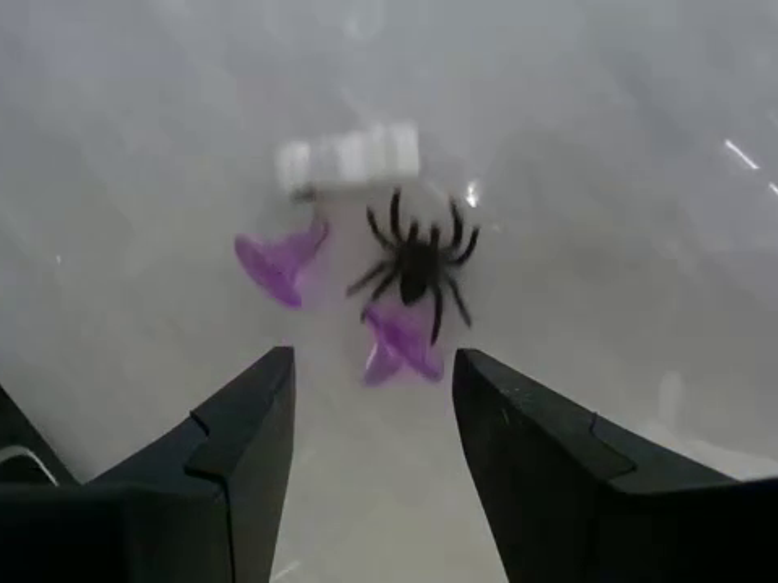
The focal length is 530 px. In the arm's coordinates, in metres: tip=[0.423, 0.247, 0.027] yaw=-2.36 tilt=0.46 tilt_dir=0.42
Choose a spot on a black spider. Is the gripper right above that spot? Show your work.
Black spider: at (420, 266)
Spot straight below the gripper: (417, 352)
Error right in the picture ≈ 0.000 m
Error up in the picture ≈ 0.021 m
Picture right, in the arm's axes = (cos(yaw), sin(yaw)) = (cos(-2.36), sin(-2.36)) = (-0.710, -0.704)
Picture up, in the arm's axes = (-sin(yaw), cos(yaw)) = (0.704, -0.710)
Move = error right · picture right + error up · picture up = 0.000 · (-0.710, -0.704) + 0.021 · (0.704, -0.710) = (0.015, -0.015) m
Target = tip + move = (0.423, 0.247) + (0.015, -0.015) = (0.438, 0.232) m
Distance to move = √(0.015² + (-0.015)²) = 0.021 m
Lined up (within 0.02 m)? 0.021 ≥ 0.02, so no
